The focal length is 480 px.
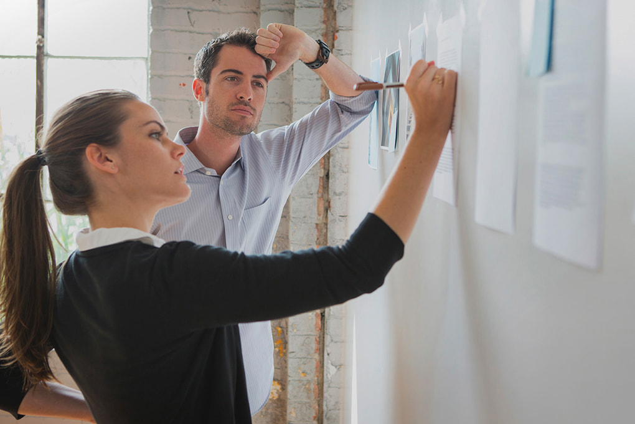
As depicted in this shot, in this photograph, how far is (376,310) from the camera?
1.50 metres

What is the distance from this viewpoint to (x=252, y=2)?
240cm

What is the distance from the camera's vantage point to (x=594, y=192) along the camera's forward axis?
43 centimetres

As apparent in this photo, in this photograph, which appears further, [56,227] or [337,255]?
[56,227]

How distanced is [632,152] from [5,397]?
1.23 m

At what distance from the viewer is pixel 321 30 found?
2.22 metres

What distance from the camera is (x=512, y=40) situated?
58 cm

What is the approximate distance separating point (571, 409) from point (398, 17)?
3.35 feet

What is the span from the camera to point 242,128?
1.44m

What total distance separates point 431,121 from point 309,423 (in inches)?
80.3

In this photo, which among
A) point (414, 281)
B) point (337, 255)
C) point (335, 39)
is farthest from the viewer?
point (335, 39)

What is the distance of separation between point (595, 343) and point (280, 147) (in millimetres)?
1242

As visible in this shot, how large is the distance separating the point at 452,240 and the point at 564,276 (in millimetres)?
333

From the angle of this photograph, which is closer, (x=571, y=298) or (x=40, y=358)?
(x=571, y=298)

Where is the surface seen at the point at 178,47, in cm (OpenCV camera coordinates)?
(-68, -81, 238)

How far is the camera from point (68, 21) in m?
2.56

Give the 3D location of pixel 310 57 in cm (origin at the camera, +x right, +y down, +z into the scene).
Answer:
(-2, -45, 140)

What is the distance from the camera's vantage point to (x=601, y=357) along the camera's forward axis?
42 cm

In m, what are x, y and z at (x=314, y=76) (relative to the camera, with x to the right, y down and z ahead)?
(-0.01, -0.63, 2.24)

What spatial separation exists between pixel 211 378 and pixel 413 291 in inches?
18.1

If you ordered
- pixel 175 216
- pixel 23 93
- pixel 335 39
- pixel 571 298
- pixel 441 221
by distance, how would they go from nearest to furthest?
pixel 571 298
pixel 441 221
pixel 175 216
pixel 335 39
pixel 23 93

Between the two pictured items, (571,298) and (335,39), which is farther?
(335,39)

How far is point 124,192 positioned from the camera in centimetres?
92
